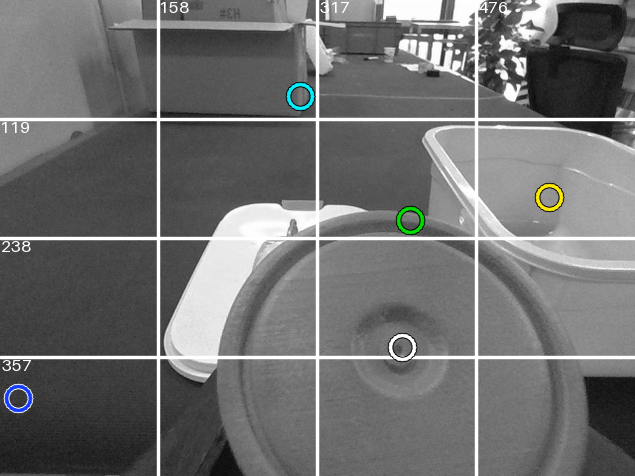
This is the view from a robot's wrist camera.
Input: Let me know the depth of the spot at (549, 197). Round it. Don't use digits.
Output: fifty-four centimetres
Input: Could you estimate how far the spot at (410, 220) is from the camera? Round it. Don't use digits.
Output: seven centimetres
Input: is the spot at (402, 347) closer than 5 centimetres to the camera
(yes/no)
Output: no
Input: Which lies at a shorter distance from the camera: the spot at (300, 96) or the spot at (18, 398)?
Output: the spot at (18, 398)
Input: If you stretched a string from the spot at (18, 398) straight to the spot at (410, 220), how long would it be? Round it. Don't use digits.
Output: forty-one centimetres
